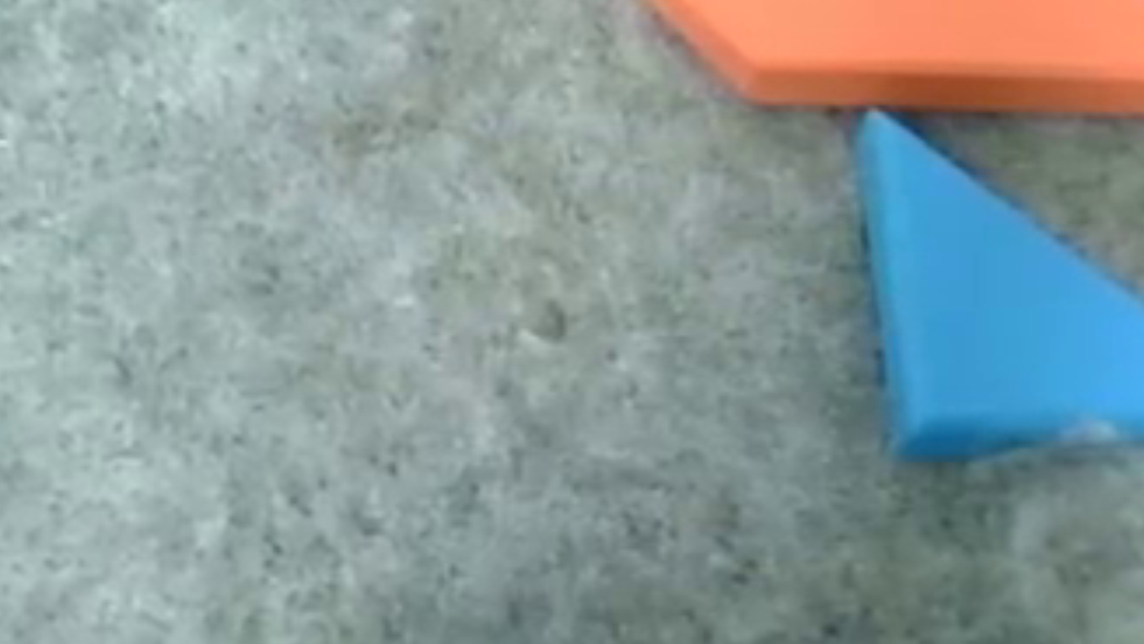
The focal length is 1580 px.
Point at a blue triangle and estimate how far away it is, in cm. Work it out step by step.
Position in the image: (1012, 341)
Edge pixels: (932, 457), (1079, 252)
Size in pixels = sqrt((1079 - 932)^2 + (457 - 252)^2) = 252 px
Actual size ≈ 2.4 cm
Distance = focal length * actual size / size in pixels = 1580 * 2.4 / 252 = 15.0 cm
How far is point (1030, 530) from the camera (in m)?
0.152
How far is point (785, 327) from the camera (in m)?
0.157
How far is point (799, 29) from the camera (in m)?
0.155
